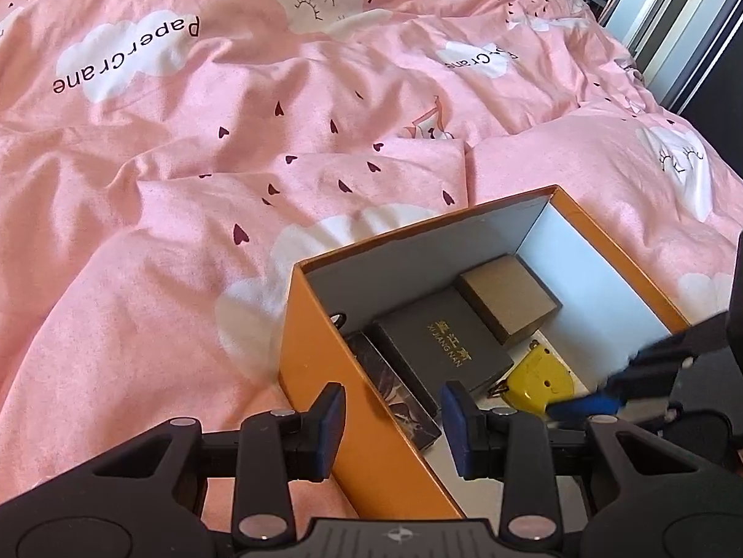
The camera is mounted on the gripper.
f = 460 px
<question>Toward which side of the frame must the orange box at x=330, y=364 be moved to get to the tan box at x=508, y=297? Choose left or right.
[1] right [2] left</question>
<answer>1</answer>
<question>If someone dragged the tan box at x=508, y=297 to the orange box at x=330, y=364, would that drag bring the object closer to the camera or farther from it?
[1] farther [2] closer</question>
<answer>2</answer>
<question>Is the gripper opening of 4 cm wide enough to fit around the tan box at x=508, y=297?
[1] No [2] Yes</question>
<answer>1</answer>
